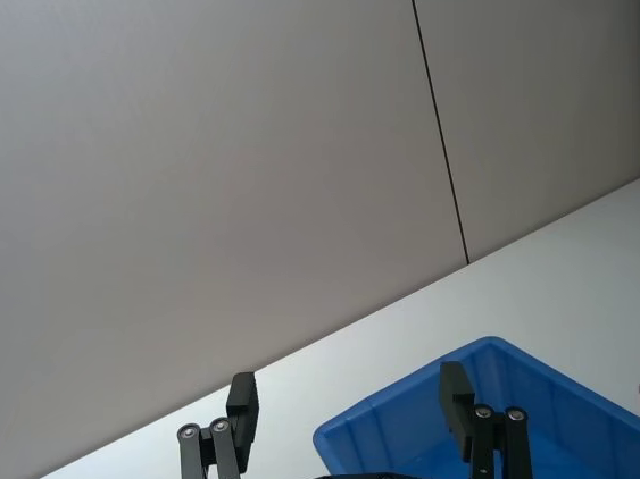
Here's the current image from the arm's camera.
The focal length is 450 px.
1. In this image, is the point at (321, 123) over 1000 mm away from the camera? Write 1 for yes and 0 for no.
0
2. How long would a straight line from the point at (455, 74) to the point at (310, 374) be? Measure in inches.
About 17.3 in.
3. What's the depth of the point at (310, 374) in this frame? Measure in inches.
About 21.0 in.
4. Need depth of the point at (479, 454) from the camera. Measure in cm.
About 14.7 cm.
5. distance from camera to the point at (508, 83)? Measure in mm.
About 640 mm.
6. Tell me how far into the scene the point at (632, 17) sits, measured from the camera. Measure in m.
About 0.696 m.
